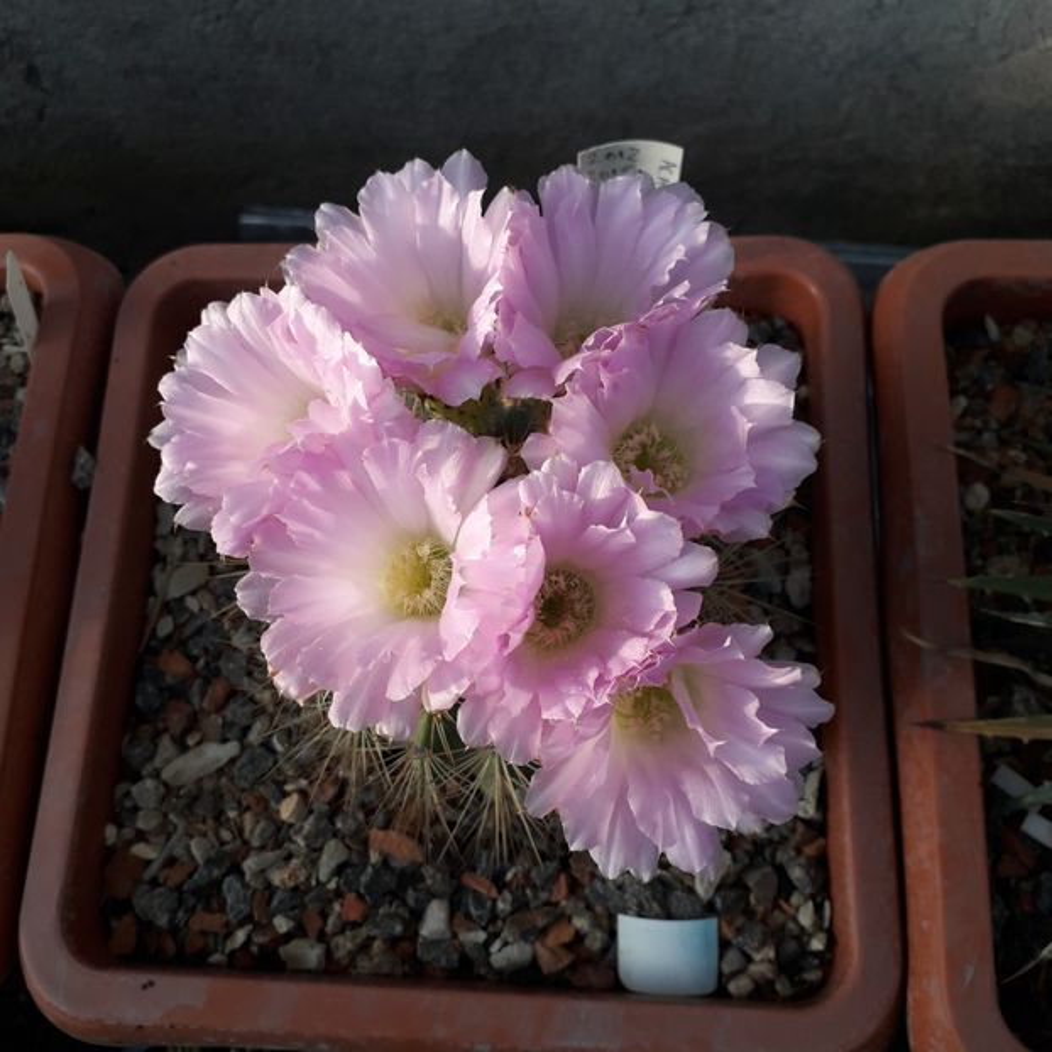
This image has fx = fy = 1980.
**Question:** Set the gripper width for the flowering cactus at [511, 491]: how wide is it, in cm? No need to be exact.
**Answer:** approx. 11 centimeters

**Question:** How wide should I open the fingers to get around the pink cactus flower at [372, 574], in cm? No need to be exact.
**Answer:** approx. 4 centimeters

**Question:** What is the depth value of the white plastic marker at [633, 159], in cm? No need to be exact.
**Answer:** approx. 36 centimeters

